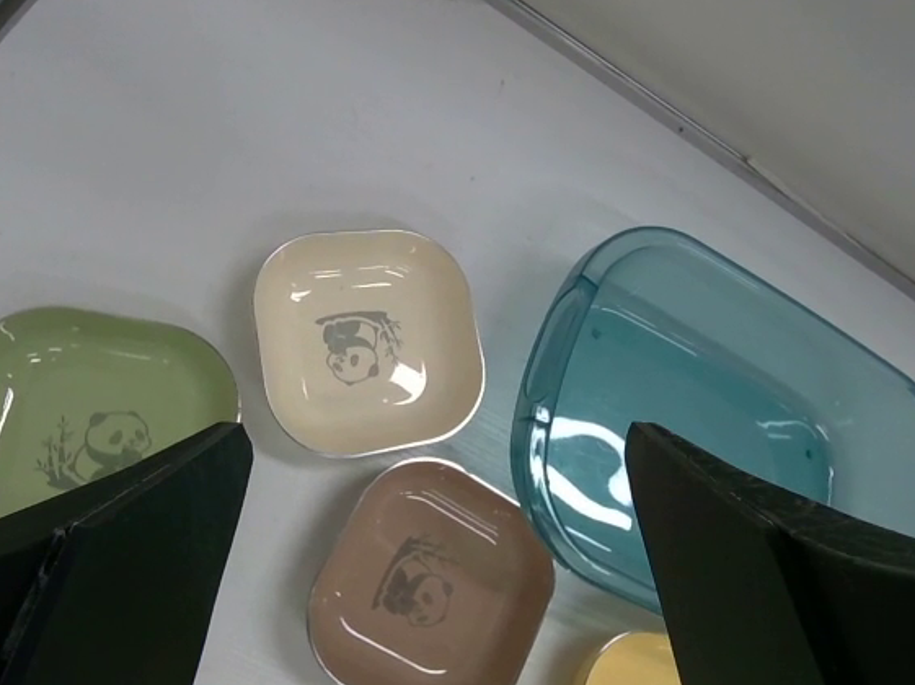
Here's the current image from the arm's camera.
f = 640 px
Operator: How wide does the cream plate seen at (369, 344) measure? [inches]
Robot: Approx. 5.9 inches.
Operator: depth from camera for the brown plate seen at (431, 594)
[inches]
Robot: Approx. 16.5 inches.
